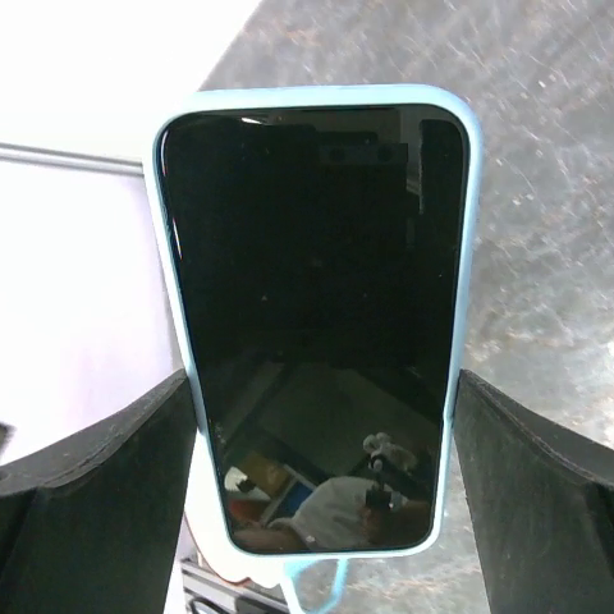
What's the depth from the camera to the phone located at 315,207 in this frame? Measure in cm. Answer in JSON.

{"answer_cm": 11.6}

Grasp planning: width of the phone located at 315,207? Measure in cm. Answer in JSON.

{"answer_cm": 7.4}

